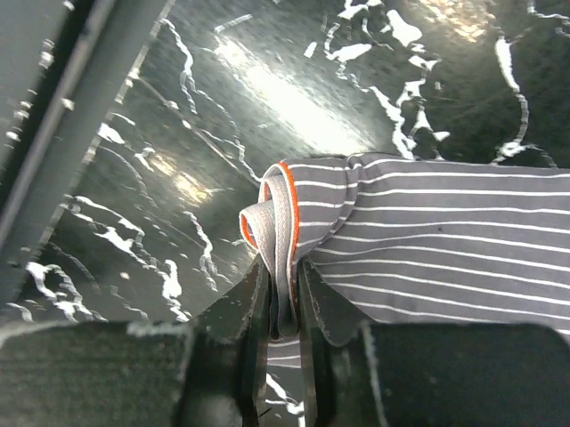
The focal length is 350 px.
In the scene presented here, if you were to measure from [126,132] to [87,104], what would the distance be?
0.028 metres

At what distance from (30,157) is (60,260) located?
2.44 inches

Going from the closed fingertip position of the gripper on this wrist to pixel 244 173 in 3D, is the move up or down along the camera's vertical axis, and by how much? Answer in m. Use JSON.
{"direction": "up", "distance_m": 0.039}

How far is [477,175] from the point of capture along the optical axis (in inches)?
4.91

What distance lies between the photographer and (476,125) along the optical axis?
0.427 feet

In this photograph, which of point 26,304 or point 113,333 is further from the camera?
point 26,304

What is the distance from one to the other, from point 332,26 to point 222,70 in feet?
0.165

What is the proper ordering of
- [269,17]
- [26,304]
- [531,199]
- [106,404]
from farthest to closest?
[26,304] > [269,17] > [531,199] > [106,404]

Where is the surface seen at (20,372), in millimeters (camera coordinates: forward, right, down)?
(31, -24, 14)

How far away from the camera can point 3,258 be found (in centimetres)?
22.5

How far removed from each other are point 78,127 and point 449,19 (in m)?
0.180

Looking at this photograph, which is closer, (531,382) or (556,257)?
(531,382)

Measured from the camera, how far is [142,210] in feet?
0.593

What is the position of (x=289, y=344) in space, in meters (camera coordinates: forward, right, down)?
(0.165, 0.001, 0.060)

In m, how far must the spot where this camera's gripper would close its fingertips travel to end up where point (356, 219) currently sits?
0.036

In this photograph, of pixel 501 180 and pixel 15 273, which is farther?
pixel 15 273

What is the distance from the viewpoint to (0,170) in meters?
0.200

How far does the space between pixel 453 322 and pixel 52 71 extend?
224mm

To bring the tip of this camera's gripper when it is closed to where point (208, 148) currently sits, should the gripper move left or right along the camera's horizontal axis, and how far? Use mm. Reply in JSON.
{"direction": "left", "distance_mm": 35}

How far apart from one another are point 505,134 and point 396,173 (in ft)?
0.138

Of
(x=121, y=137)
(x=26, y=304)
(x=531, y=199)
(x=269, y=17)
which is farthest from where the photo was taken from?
(x=26, y=304)

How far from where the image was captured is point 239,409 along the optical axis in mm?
67

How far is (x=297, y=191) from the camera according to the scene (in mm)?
120

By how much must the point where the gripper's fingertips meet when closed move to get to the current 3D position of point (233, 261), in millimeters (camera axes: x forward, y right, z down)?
(24, -25, 2)

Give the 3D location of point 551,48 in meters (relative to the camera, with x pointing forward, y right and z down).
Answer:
(0.119, 0.090, -0.058)

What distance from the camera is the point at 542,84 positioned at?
12.1cm

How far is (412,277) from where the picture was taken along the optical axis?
13.9 centimetres
